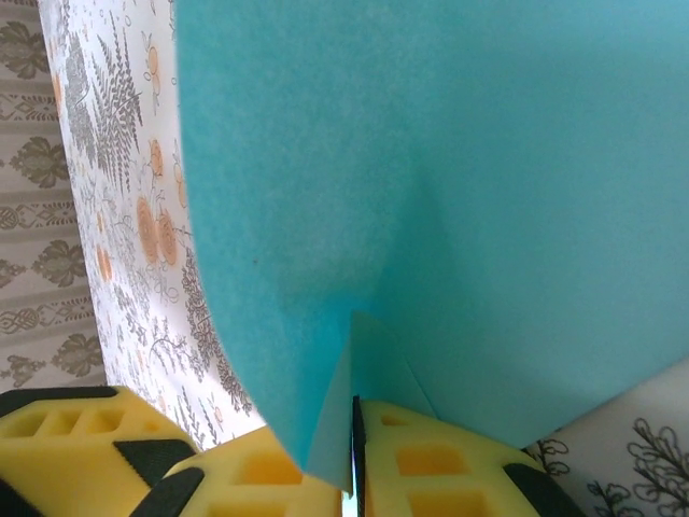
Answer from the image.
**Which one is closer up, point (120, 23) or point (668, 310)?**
Point (668, 310)

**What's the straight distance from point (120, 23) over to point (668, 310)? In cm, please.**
26.2cm

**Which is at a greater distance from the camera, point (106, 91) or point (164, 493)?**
Point (106, 91)

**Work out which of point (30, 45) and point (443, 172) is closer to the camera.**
Point (443, 172)

